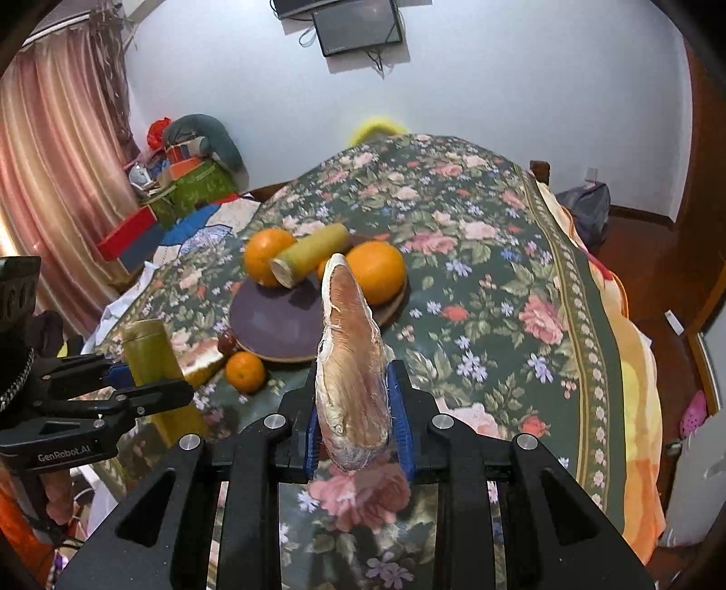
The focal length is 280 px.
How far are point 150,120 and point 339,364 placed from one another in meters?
2.421

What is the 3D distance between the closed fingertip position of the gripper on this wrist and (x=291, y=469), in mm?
68

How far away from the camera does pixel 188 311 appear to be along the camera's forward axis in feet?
1.064

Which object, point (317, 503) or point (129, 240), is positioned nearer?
point (317, 503)

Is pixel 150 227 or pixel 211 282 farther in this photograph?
pixel 150 227

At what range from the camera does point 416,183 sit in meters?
0.482

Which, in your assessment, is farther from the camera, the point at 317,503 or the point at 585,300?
the point at 585,300

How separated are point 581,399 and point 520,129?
4.919ft

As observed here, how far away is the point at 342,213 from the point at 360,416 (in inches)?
16.46

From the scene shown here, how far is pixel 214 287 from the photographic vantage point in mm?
352

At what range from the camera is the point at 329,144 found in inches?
55.26

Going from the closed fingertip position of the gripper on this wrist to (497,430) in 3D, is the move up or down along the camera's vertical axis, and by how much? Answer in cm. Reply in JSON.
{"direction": "down", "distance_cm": 5.4}

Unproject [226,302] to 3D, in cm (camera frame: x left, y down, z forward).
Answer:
(15.8, 0.1, 32.3)

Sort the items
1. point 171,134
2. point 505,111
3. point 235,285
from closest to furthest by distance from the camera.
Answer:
1. point 235,285
2. point 505,111
3. point 171,134

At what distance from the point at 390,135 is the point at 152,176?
1.523m

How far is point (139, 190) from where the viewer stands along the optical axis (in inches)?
52.17

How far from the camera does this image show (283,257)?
26.4 cm

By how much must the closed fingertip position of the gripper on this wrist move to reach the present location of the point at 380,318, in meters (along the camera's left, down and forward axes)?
(-0.021, -0.022, 0.107)

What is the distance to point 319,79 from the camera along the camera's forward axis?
112.8 cm

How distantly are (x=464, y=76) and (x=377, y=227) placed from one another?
1240mm

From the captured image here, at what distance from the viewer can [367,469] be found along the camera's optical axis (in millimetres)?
158

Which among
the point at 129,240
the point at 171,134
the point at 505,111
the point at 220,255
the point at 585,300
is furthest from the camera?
the point at 171,134

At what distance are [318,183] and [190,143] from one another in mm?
1341

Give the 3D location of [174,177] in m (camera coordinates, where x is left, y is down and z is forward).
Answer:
(1.013, -0.696, 1.235)

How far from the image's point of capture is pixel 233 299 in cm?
30.5

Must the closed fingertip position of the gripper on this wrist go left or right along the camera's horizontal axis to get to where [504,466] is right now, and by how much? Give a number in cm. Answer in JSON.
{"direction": "right", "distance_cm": 4.1}

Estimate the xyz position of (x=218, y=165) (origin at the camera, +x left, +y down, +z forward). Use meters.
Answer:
(0.869, -0.870, 1.499)
